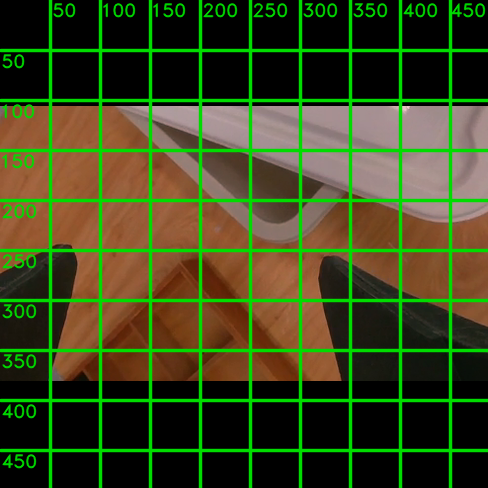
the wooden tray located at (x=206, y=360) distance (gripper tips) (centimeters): 33.5
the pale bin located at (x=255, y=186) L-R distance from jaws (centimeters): right: 4.4
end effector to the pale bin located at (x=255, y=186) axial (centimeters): 14.8
